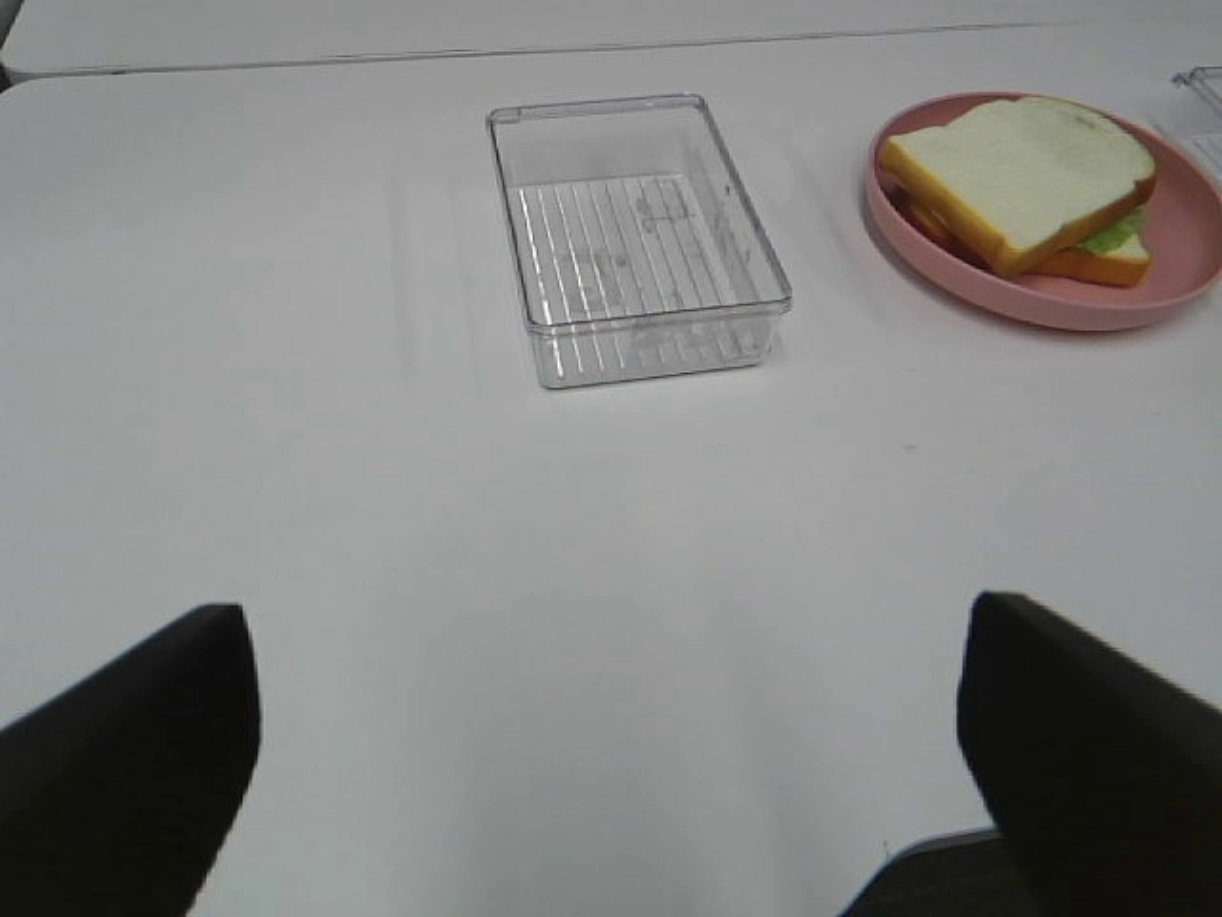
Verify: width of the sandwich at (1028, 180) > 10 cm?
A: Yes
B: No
A
